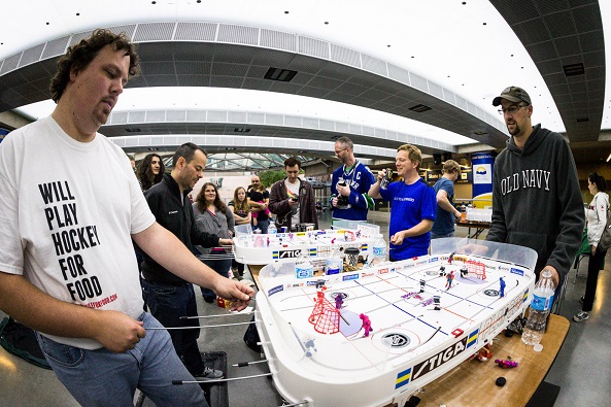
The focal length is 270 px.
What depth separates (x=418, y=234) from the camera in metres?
2.15

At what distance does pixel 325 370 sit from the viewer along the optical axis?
77 cm

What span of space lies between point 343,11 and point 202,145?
32.6 ft

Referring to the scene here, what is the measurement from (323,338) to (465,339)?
1.76 ft

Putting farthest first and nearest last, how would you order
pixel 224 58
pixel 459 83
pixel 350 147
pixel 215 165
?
pixel 215 165 > pixel 459 83 > pixel 224 58 > pixel 350 147

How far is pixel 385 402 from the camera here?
77 centimetres

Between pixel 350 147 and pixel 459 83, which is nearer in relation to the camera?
pixel 350 147

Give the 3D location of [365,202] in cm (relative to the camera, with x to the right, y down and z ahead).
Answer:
(66, -1, 300)

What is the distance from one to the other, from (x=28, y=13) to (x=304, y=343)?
6.37m

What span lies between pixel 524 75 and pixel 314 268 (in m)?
7.63

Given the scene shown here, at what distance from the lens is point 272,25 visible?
16.0ft

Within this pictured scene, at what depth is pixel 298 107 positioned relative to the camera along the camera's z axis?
9.31 meters

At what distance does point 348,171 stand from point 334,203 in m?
0.45

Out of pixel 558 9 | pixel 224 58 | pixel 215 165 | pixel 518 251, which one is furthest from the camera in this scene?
pixel 215 165

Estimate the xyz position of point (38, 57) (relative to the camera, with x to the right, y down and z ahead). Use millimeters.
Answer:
(-4894, -2684, 4978)

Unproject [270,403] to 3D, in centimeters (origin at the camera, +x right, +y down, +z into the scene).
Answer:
(-25, 141, 191)

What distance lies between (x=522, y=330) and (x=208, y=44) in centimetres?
562

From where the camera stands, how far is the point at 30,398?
195cm

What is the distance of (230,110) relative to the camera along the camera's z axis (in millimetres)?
9500

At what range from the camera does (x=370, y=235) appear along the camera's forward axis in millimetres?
2538

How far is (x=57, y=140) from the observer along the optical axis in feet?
2.81

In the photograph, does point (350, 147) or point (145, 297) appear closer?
point (145, 297)
